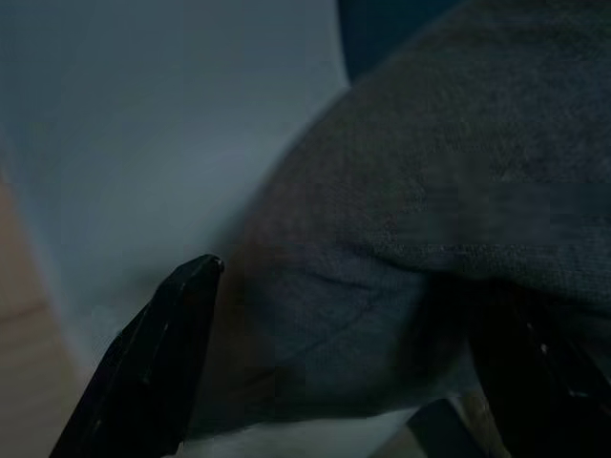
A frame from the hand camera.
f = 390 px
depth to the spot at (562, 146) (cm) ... 8
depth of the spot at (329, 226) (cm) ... 10
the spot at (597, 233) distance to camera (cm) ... 8
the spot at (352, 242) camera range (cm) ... 9
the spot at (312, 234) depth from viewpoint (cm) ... 10
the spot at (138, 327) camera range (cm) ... 8
